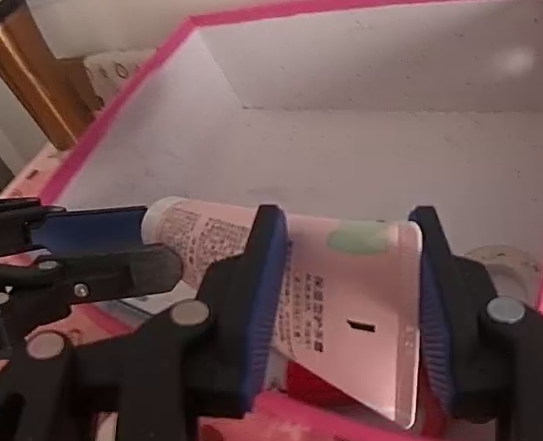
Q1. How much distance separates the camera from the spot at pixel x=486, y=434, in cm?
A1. Its depth is about 19.8 cm.

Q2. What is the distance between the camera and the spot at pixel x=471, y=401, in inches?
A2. That's 2.8 in.

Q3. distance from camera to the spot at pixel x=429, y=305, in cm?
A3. Somewhere near 9.5 cm.

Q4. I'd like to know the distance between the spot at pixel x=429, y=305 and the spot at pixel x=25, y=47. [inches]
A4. It comes to 21.2 in.

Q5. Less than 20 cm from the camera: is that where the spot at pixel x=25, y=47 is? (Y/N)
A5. N

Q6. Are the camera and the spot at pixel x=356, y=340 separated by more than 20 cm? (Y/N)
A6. N

